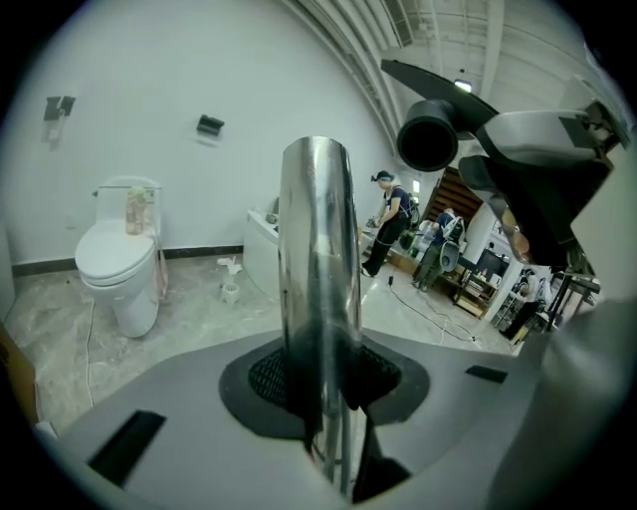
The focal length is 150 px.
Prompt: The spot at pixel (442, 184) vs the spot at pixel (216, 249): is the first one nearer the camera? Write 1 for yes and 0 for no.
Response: 0

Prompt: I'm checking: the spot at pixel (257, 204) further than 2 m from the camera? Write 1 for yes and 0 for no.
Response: 0

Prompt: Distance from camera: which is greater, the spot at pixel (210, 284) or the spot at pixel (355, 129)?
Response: the spot at pixel (355, 129)

